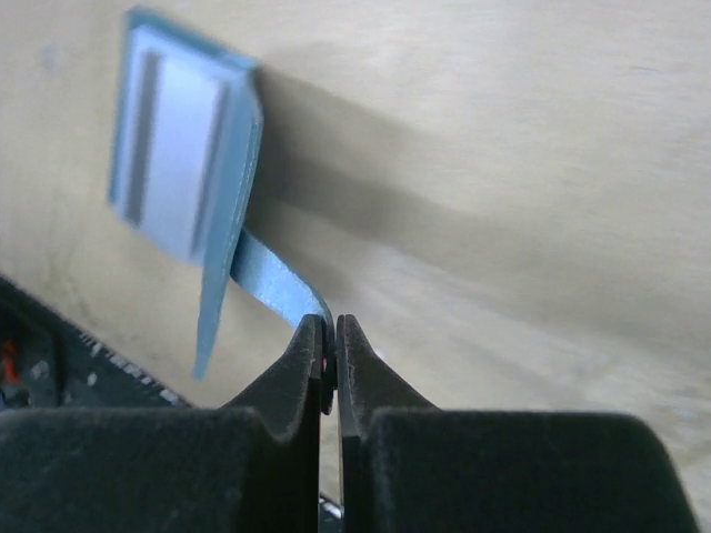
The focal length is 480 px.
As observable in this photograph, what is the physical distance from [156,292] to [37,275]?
140mm

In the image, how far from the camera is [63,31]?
0.846 feet

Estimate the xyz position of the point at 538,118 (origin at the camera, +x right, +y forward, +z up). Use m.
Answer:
(0.057, 0.155, 0.047)

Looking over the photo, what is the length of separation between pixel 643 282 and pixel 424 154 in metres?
0.082

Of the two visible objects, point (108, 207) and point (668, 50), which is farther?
point (108, 207)

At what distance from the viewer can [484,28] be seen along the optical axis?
0.509 ft

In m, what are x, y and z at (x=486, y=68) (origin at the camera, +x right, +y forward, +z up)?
(0.042, 0.158, 0.064)

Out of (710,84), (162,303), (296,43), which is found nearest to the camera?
(710,84)

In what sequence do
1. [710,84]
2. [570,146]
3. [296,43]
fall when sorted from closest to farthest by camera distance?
1. [710,84]
2. [570,146]
3. [296,43]

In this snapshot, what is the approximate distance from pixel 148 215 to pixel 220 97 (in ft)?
0.255

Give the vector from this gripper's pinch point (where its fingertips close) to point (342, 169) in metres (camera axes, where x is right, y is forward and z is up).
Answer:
(0.003, 0.046, 0.057)

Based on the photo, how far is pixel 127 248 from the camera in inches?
11.12

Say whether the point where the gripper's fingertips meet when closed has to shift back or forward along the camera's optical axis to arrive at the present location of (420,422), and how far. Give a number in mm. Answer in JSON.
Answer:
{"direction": "back", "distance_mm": 116}

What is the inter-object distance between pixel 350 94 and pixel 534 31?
67 millimetres

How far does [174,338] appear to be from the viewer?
0.283m

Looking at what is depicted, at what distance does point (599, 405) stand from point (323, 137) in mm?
142

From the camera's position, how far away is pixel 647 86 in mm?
139

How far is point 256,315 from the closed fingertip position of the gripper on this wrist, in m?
0.103

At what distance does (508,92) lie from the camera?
15.7 cm

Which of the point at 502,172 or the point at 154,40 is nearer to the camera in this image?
the point at 502,172

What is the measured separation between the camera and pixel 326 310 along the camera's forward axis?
15.3 centimetres

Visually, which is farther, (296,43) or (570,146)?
(296,43)

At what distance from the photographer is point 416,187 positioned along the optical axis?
0.181 m

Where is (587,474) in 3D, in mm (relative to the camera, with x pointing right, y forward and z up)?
(15, 31, -14)

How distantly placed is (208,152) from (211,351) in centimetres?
11.8

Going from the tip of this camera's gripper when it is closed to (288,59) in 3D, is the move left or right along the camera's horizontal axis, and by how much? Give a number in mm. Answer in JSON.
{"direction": "left", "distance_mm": 19}

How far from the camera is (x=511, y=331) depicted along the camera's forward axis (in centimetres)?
17.8
